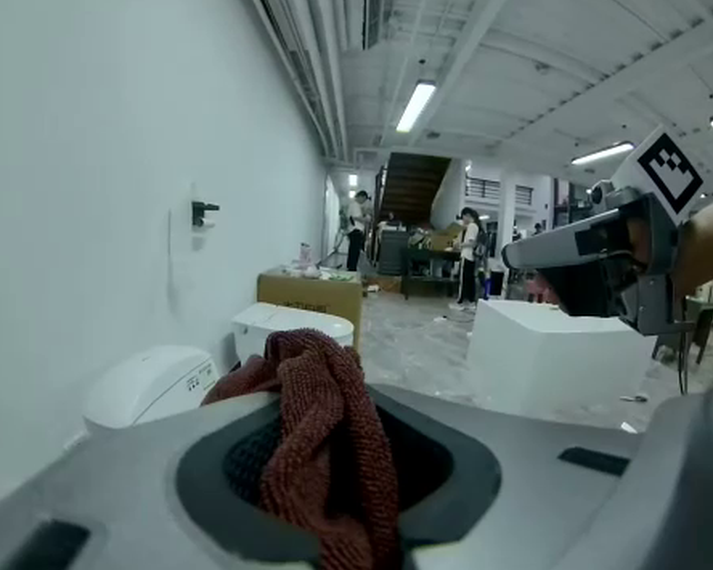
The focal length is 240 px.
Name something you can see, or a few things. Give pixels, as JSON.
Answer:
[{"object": "white wall", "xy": [28, 180]}]

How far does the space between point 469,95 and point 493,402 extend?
3288 mm

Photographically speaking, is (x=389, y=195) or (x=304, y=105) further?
(x=389, y=195)

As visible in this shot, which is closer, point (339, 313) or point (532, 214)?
point (339, 313)

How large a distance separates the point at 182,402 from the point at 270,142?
188.3 centimetres

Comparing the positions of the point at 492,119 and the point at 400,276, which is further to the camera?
the point at 400,276

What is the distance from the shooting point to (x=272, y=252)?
2090mm

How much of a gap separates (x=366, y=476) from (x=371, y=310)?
325.7 cm

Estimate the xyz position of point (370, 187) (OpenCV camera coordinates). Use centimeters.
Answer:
(30.1, -197.9, 467.1)

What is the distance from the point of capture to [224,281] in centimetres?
130.9

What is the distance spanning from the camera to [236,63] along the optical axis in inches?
37.48

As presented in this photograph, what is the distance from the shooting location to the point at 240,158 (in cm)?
126.0

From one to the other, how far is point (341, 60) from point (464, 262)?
128.32 inches

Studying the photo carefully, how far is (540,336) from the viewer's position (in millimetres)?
1208

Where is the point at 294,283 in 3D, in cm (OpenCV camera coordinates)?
(-47.6, -0.9, 182.7)

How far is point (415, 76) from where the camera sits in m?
2.138

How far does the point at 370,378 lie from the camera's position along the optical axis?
69.21 inches

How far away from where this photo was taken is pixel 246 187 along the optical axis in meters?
1.414
